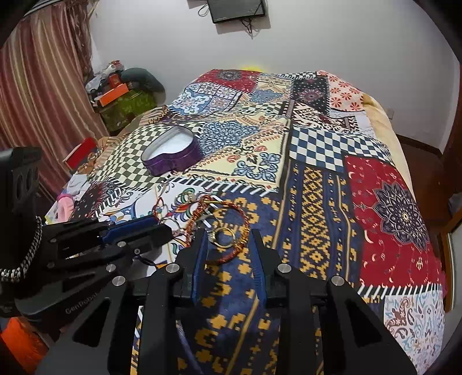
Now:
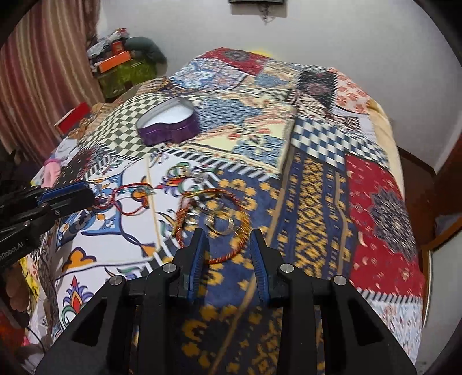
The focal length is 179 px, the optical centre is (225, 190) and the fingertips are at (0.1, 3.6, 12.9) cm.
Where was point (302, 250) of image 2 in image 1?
[307, 255]
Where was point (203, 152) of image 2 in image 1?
[206, 177]
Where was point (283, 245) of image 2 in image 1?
[287, 252]
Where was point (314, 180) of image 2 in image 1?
[314, 187]
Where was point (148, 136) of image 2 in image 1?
[154, 167]
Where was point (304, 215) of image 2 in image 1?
[307, 222]
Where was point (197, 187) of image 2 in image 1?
[202, 211]
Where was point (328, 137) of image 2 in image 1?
[325, 143]
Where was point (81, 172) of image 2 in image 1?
[95, 206]
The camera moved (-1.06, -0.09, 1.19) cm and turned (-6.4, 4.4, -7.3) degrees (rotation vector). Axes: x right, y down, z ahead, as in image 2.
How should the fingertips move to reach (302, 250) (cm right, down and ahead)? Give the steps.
Match in image 1: (307, 255)
Lens distortion: large, but it has little effect on this depth
With the camera's turn undone = (307, 255) rotated by (6.4, -4.4, 7.3) degrees = (281, 240)
Disparity in x = 281 - 302 = -21 px
Pixels from centre = 281 - 225 = 56 px
Depth = (focal length * move right - pixels from centre * move ahead) / disparity = (179 * (-1.06) - 56 * 1.19) / (-21) = (-189.74 - 66.64) / (-21) = -256.38 / (-21) = 12.2 cm
Right of the camera ~ 5.9 cm
Down from the camera ~ 4.6 cm
Offset = (right, down, depth) - fingertips = (5.9, 4.6, 12.2) - (0.1, 3.6, 12.9) = (5.8, 1.0, -0.7) cm
Between the fingers? no
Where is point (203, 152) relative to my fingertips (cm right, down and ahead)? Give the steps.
Match in image 1: (206, 177)
Lens distortion: small
With the camera's turn undone = (206, 177) rotated by (6.4, -4.4, 7.3) degrees = (195, 153)
Disparity in x = 195 - 203 = -8 px, too small to triangulate
Depth by eye ~ 19.0 cm
Right of the camera ~ -2.4 cm
Down from the camera ~ -4.2 cm
Offset = (right, down, depth) - fingertips = (-2.4, -4.2, 19.0) - (0.1, 3.6, 12.9) = (-2.5, -7.8, 6.1) cm
Between the fingers? no
